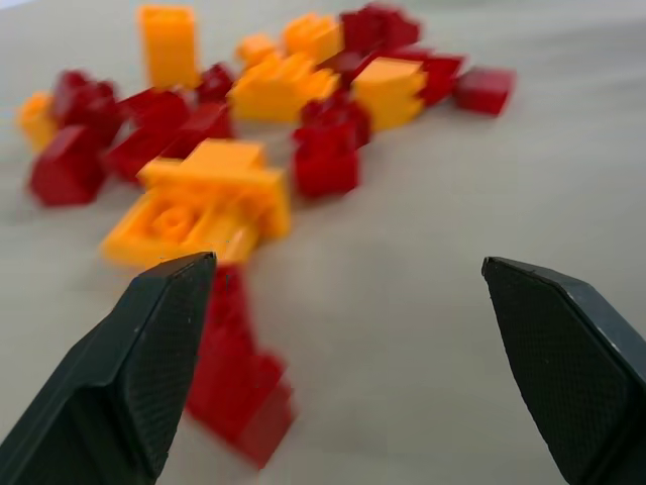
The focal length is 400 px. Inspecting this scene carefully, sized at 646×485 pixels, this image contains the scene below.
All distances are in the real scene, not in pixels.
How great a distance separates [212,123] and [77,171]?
7.2cm

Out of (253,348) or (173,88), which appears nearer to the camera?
(253,348)

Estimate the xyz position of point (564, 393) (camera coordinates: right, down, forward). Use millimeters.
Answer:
(43, 26, 69)

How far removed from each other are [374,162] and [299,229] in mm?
58

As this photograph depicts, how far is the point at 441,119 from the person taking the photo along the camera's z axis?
0.227 metres

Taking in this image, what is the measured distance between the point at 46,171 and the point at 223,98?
108 mm

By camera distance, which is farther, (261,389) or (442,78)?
(442,78)

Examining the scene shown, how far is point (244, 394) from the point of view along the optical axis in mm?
105

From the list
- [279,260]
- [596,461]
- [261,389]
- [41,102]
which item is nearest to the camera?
[596,461]

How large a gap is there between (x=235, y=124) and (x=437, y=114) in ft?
0.398

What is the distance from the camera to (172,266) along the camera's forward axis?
85 millimetres

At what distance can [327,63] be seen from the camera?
0.261m

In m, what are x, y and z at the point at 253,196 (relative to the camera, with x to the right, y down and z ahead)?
(-0.029, -0.020, 0.165)

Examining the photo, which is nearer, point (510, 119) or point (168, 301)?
point (168, 301)

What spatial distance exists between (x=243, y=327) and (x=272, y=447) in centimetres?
3.4

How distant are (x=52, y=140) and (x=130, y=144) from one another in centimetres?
3.8

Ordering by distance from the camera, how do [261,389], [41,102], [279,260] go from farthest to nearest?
1. [41,102]
2. [279,260]
3. [261,389]

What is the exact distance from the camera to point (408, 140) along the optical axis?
214 millimetres

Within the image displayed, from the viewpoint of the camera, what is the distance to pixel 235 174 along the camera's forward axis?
16.2 centimetres

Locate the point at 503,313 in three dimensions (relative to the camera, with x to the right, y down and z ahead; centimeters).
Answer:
(4.2, 1.6, 9.2)

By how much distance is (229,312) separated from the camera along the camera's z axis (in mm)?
119

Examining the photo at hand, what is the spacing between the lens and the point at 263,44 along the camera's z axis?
0.246 m

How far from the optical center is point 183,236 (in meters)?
0.162
